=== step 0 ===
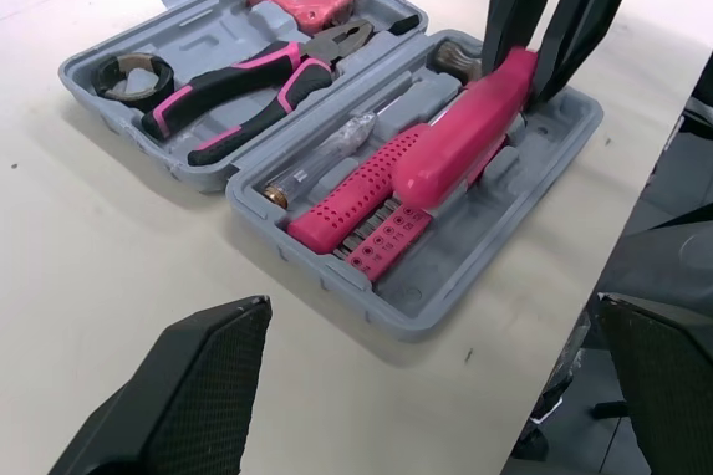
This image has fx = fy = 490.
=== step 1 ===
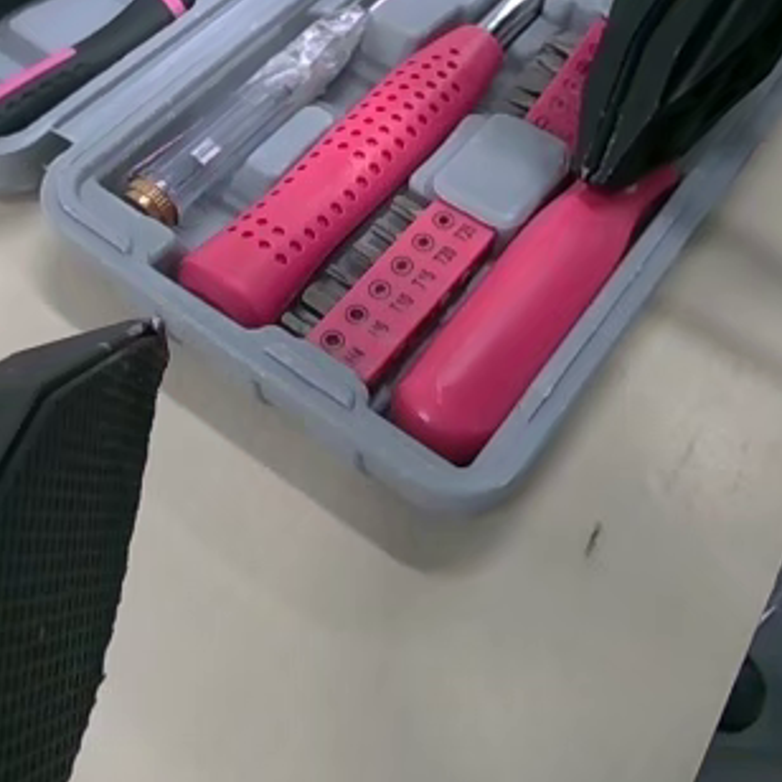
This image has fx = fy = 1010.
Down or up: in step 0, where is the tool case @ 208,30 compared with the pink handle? up
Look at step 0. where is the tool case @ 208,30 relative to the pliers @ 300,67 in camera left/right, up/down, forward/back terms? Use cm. left 6.4, up 3.6, forward 2.9
